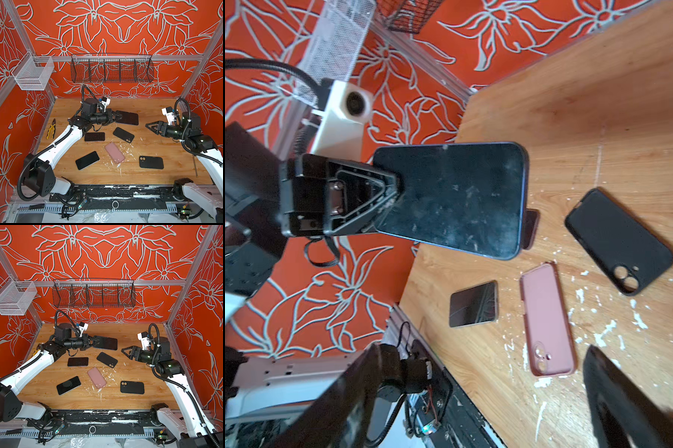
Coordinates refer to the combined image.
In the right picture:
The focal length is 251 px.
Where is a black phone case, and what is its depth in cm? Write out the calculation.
Position in the image: (617, 240)
Endpoints: (583, 197), (655, 279)
Apparent size = √((655 - 583)² + (279 - 197)²) = 109 px
Physical size ≈ 15.0 cm
Depth = focal length · physical size / apparent size = 251 · 15.0 / 109 = 34.5 cm
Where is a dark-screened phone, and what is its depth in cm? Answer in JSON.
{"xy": [453, 198], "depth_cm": 18.2}
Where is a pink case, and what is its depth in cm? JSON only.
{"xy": [547, 317], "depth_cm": 39.2}
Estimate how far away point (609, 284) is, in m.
0.34
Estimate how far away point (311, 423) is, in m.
0.06
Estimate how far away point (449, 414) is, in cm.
49.0
